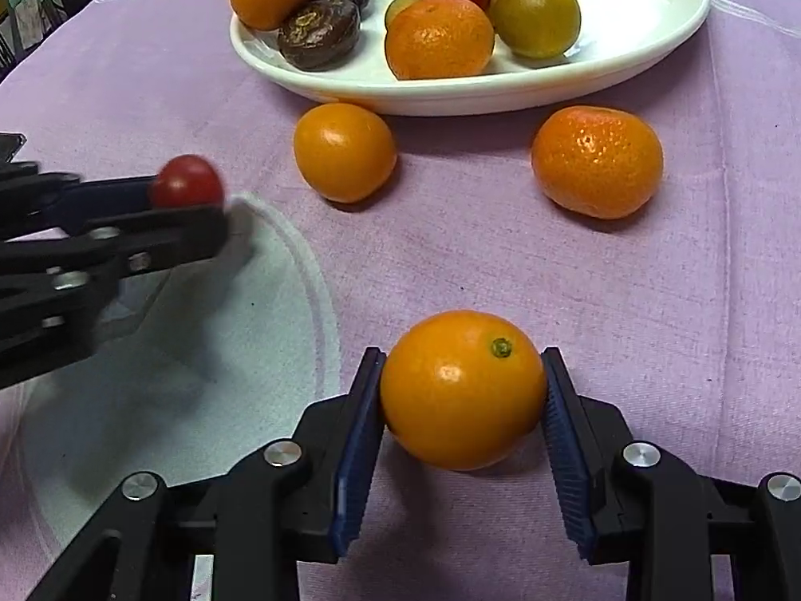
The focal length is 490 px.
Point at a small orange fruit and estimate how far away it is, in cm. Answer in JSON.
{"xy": [463, 388], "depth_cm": 9.4}
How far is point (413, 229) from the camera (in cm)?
16.8
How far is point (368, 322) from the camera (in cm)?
14.8
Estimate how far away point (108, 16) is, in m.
0.363
